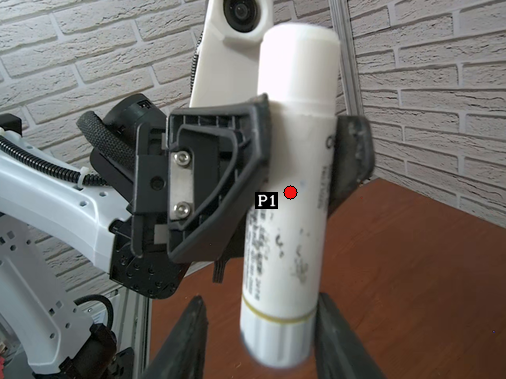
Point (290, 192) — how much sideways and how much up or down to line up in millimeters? right: 10; up: 48
